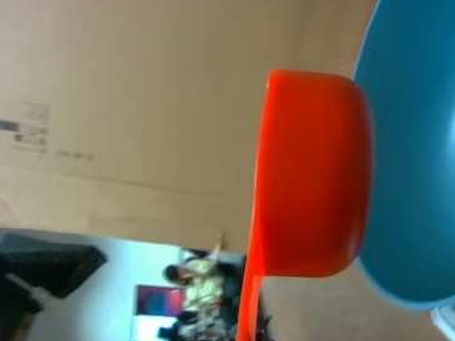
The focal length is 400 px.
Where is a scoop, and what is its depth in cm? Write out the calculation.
Pixel: (314, 165)
Edges: (251, 228), (360, 240)
Size in the image = √((360 - 251)² + (240 - 228)²) = 110 px
True size ≈ 2.8 cm
Depth = focal length · true size / size in the image = 400 · 2.8 / 110 = 10.2 cm
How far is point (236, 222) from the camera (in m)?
1.074
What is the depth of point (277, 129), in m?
0.096
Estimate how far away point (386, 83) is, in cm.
23.6
